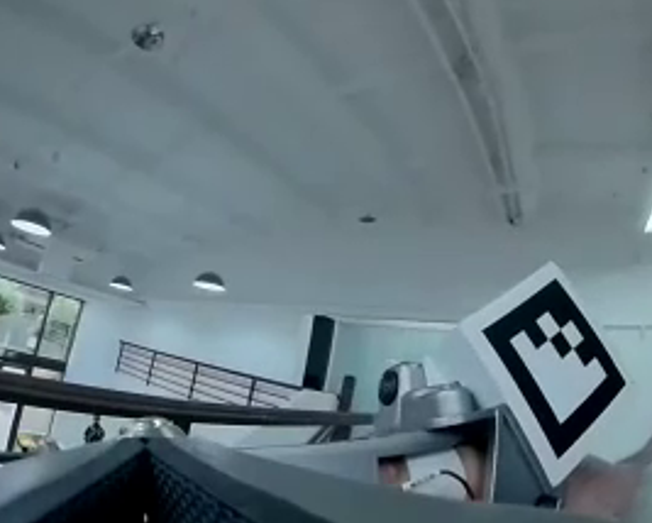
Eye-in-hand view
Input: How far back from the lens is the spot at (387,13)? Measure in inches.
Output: About 99.6 in
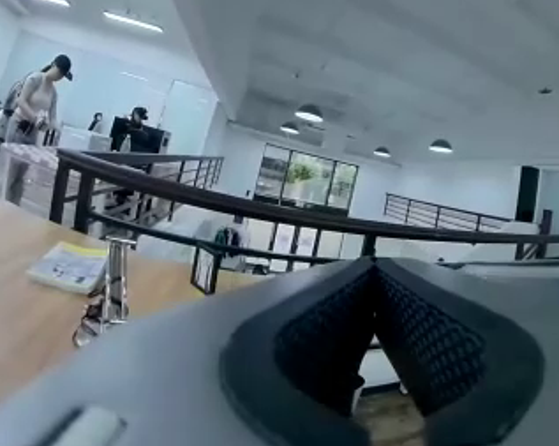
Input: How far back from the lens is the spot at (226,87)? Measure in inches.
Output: About 164.0 in
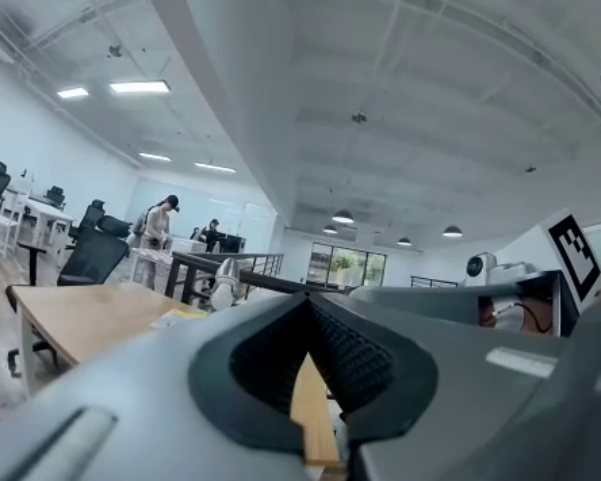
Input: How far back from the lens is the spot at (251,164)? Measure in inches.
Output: About 94.5 in
